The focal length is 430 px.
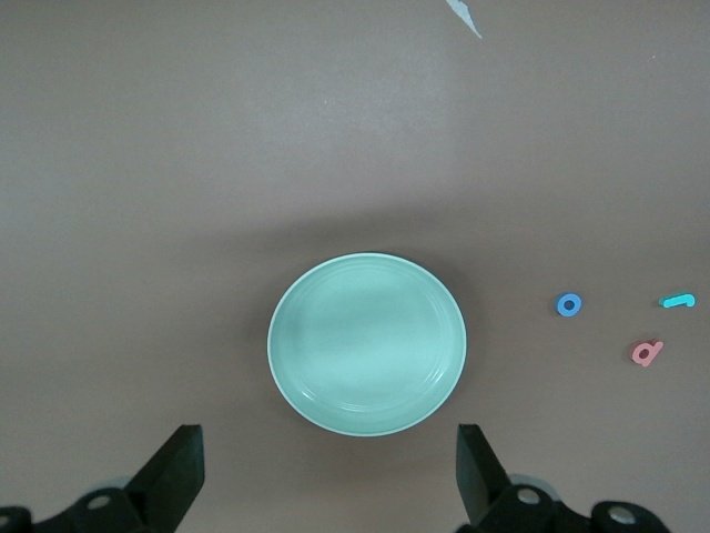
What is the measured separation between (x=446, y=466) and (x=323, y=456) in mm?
143

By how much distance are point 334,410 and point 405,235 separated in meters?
0.20

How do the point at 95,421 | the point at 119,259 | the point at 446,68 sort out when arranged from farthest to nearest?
the point at 95,421 > the point at 119,259 > the point at 446,68

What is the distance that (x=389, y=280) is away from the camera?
43.0 cm

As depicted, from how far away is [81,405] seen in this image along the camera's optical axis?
18.25 inches

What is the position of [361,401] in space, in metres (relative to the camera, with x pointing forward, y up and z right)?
(0.462, -0.140, 0.003)

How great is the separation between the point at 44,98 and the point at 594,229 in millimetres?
536

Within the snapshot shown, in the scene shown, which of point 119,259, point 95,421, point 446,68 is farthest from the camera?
point 95,421

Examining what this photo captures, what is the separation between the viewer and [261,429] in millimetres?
476

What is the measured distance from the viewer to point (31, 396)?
0.46m

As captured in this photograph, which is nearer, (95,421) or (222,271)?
(222,271)

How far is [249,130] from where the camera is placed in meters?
0.40

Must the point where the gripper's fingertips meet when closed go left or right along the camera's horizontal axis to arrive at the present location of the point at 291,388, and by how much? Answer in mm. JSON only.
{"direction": "left", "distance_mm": 59}

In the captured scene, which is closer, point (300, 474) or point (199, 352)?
point (199, 352)

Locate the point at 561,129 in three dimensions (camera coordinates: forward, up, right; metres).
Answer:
(0.406, 0.135, 0.193)

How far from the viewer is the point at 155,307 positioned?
1.438 ft

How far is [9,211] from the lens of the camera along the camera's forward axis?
0.41 meters

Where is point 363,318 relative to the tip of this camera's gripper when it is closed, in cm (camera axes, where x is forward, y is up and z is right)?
(27.7, 1.4, 1.5)

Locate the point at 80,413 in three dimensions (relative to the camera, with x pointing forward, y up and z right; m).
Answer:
(0.466, -0.156, -0.304)

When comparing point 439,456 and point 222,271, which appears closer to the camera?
point 222,271

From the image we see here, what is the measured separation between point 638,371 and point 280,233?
1.365 feet

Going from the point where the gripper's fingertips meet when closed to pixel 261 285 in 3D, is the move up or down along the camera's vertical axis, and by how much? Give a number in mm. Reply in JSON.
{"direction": "up", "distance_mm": 47}

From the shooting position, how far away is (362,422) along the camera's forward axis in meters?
0.46

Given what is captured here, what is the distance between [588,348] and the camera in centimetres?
46.2

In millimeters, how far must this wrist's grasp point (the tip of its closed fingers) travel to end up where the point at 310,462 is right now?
362

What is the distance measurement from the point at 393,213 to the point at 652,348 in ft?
1.04

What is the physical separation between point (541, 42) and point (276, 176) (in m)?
0.27
